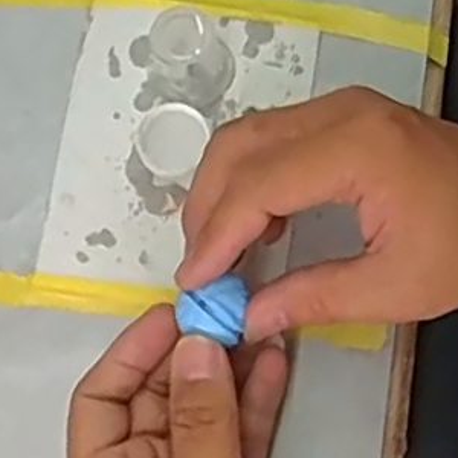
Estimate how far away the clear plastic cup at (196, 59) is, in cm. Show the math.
Endpoints: (191, 8), (191, 105)
Actual size ≈ 4.2 cm
Size in pixels = 105 - 8 = 97 px
Focal length ≈ 900 px
Distance = focal length * actual size / size in pixels = 900 * 4.2 / 97 = 39.0 cm
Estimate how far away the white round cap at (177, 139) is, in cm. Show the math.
Endpoints: (172, 103), (172, 184)
Actual size ≈ 3.6 cm
Size in pixels = 184 - 103 = 81 px
Distance = focal length * actual size / size in pixels = 900 * 3.6 / 81 = 40.0 cm
